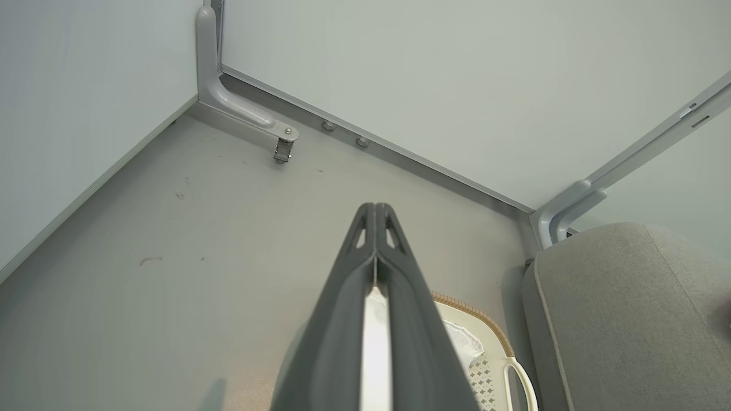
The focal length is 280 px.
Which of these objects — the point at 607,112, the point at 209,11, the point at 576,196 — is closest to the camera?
the point at 209,11

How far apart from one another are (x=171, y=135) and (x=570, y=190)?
1.04 m

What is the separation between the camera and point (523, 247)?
0.88 m

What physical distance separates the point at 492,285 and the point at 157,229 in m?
0.76

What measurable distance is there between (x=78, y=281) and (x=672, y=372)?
87.0cm

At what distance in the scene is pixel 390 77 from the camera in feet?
2.19

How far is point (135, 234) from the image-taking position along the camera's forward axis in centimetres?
47.4

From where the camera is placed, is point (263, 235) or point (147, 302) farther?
point (263, 235)

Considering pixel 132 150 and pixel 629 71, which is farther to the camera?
pixel 629 71

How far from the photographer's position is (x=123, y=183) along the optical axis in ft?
1.71

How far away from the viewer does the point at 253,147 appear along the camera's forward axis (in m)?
0.71

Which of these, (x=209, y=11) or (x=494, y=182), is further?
(x=494, y=182)

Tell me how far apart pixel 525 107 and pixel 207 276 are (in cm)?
75.7

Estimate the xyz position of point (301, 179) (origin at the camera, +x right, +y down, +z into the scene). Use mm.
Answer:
(-158, -64, 704)

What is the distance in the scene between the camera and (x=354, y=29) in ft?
2.00

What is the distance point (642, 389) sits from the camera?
1.210 ft

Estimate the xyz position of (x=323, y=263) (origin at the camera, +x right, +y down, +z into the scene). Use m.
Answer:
(-0.087, 0.120, 0.582)

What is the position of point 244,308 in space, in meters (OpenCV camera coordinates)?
(-0.205, 0.176, 0.470)

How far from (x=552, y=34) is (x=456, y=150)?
12.44 inches

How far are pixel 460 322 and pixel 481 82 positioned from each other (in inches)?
20.23

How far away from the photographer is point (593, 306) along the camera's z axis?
48.4 centimetres

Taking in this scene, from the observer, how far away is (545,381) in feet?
1.71

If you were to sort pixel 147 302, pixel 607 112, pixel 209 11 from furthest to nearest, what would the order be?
pixel 607 112 > pixel 209 11 > pixel 147 302
